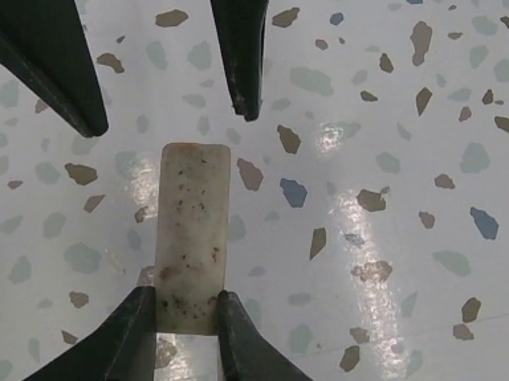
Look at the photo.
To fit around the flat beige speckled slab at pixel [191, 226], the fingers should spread 2.0 cm.
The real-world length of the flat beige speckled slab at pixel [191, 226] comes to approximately 5.5 cm.
